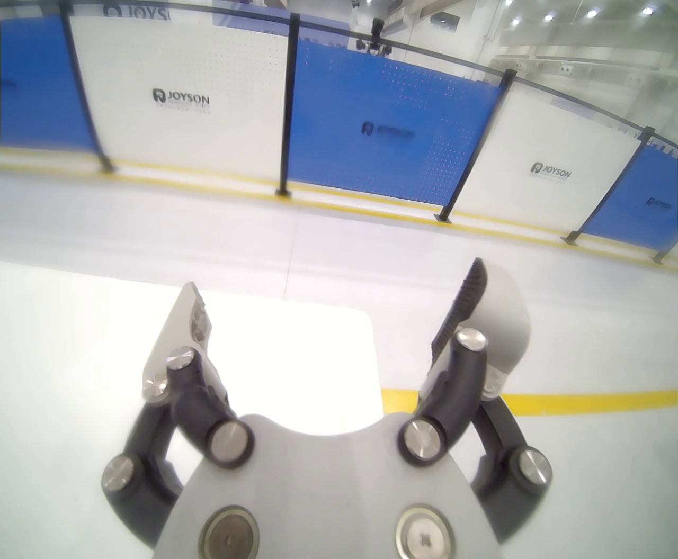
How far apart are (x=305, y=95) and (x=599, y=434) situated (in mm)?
2452

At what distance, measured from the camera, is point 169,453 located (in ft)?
0.89

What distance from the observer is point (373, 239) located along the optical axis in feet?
5.90

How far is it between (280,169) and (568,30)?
2315 mm

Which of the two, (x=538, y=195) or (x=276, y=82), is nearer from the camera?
(x=276, y=82)

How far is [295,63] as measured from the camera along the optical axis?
156.2 cm

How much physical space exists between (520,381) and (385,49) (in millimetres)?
2047

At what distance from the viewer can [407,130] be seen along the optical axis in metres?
1.84

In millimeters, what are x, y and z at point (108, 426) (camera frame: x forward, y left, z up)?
(283, 281, -193)

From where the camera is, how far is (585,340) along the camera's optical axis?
4.695ft

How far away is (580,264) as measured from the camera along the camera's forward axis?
6.733 ft

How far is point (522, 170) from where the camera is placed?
2058 millimetres

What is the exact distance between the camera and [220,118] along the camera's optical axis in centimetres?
173.4

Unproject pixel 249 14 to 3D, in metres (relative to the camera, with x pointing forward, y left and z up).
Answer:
(1.395, 0.535, 1.488)

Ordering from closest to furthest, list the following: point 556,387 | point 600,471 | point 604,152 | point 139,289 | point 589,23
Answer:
point 139,289, point 600,471, point 556,387, point 589,23, point 604,152

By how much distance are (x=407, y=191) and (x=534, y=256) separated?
1.15 meters

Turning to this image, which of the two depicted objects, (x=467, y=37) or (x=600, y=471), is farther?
(x=467, y=37)

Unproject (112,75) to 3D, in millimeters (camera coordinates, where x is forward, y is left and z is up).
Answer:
(1498, 1485, 1245)

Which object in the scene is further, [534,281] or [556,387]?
[534,281]

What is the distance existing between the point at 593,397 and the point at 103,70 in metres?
3.39

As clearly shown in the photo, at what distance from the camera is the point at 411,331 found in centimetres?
127.6

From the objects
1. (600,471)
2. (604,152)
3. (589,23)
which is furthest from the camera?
(604,152)

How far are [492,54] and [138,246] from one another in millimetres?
2612
